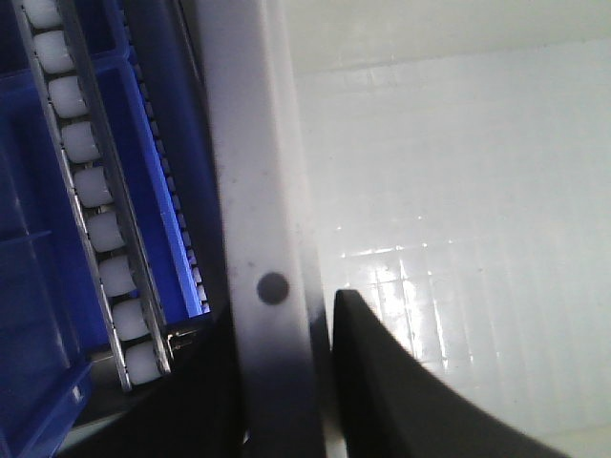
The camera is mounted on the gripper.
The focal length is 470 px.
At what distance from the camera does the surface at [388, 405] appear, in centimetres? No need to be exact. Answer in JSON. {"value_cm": 7}
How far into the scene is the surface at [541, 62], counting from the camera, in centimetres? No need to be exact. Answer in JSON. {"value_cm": 32}
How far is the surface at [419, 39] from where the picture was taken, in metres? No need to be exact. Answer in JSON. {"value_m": 0.29}
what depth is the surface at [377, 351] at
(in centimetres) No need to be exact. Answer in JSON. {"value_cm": 9}
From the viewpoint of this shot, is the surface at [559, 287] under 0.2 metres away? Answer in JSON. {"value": false}
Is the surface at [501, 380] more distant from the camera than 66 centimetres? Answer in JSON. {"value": false}
